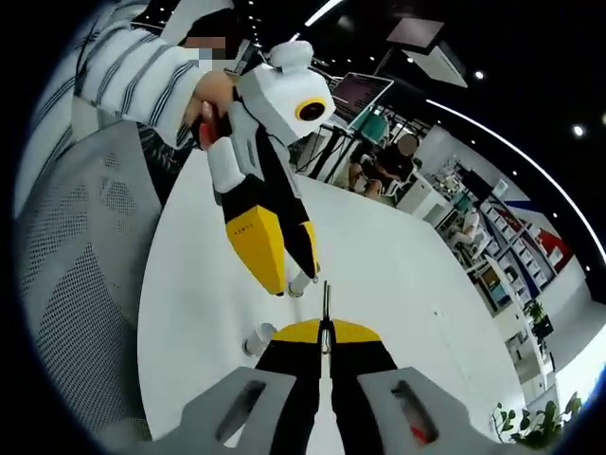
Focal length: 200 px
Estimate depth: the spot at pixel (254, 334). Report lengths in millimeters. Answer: 164 mm
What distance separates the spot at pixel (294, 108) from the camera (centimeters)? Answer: 13.7 cm
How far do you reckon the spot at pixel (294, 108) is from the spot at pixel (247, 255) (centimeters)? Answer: 11.6 cm
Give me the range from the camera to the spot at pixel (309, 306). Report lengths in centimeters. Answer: 27.9 cm
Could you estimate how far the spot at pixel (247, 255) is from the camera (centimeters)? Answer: 11.3 cm
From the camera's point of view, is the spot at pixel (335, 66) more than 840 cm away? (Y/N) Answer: N
